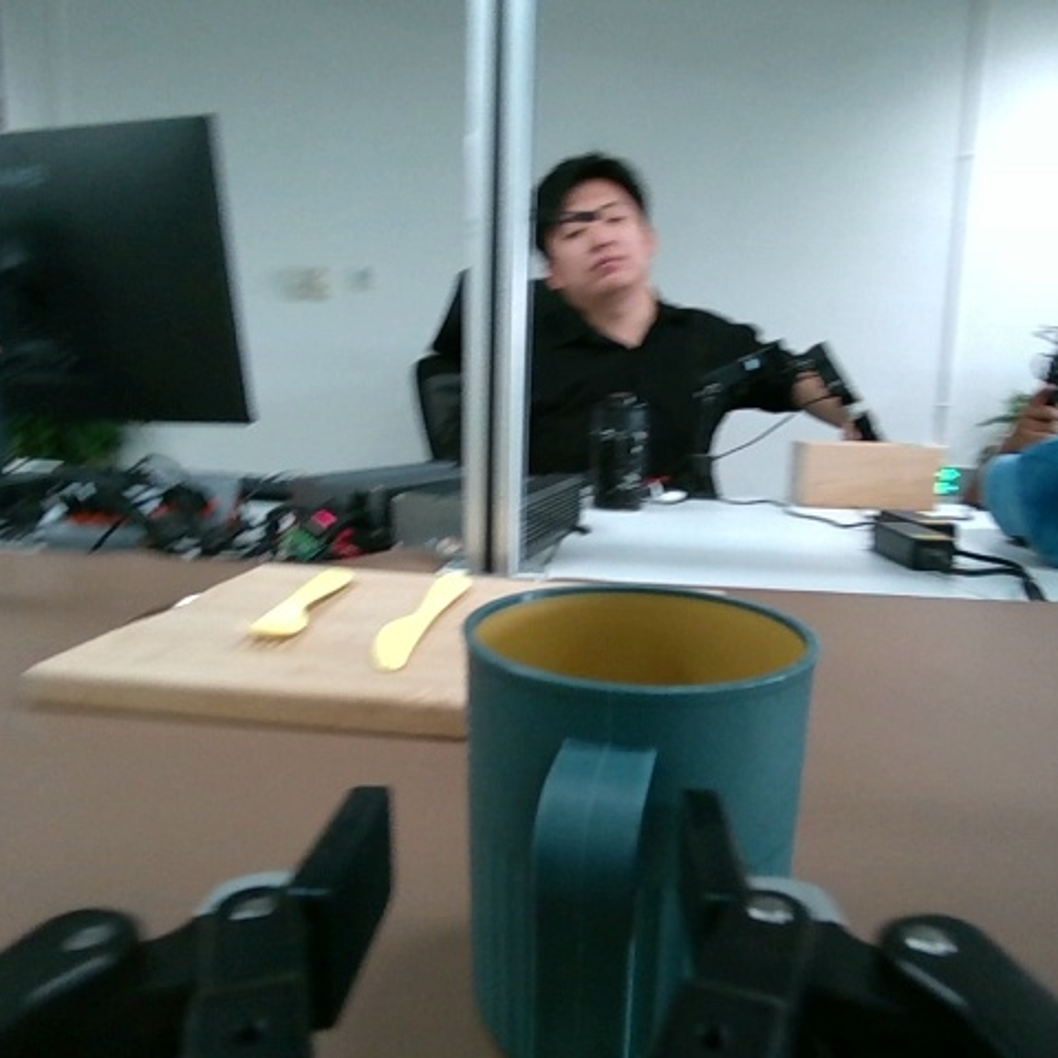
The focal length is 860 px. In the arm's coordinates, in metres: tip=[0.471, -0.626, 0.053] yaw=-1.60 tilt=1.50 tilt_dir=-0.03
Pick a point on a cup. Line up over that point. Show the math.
Cup: pixel (638, 750)
Spot straight below the gripper: (531, 935)
Error right in the picture ≈ 0.019 m
Error up in the picture ≈ 0.002 m
Picture right, in the arm's axes = (cos(yaw), sin(yaw)) = (cos(-1.60), sin(-1.60)) = (-0.029, -1.000)
Picture up, in the arm's axes = (-sin(yaw), cos(yaw)) = (1.000, -0.029)
Move = error right × picture right + error up × picture up = 0.019 × (-0.029, -1.000) + 0.002 × (1.000, -0.029) = (0.001, -0.019) m
New position = tip + move = (0.471, -0.626) + (0.001, -0.019) = (0.472, -0.645) m
Distance to move = √(0.001² + (-0.019)²) = 0.019 m
Lined up before moving (within 0.02 m)? 0.019 < 0.02, so yes
